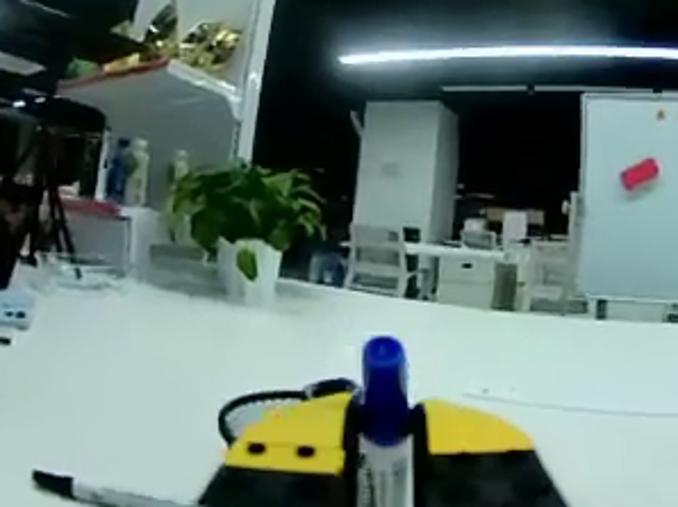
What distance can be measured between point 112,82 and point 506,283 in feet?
9.634

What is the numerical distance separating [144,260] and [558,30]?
3.766 m

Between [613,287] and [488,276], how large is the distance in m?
1.983

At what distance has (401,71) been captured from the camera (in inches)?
212.47

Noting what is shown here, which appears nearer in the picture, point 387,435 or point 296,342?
point 387,435

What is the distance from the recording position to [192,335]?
70.8cm

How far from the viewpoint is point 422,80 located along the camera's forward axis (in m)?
5.573

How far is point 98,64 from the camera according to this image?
1182mm

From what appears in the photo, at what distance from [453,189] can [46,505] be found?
20.696 feet

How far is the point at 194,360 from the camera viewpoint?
59.7cm

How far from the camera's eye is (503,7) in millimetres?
3189

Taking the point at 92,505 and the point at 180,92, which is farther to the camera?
the point at 180,92

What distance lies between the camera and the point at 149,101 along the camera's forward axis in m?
1.355

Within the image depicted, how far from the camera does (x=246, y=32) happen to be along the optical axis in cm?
131.5

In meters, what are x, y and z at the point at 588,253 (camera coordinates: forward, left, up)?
(1.214, -0.691, -0.020)

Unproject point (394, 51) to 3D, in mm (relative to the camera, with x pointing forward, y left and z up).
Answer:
(4247, -514, 1921)

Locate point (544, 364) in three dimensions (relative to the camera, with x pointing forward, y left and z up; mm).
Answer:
(667, -304, -179)

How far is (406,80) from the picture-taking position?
5.643 meters

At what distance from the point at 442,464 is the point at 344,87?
6046 mm

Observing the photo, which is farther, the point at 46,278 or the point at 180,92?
the point at 180,92

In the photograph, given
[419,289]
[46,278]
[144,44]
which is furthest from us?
[419,289]

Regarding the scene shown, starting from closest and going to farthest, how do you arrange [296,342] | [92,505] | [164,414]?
[92,505]
[164,414]
[296,342]

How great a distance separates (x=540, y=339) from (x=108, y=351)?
711mm
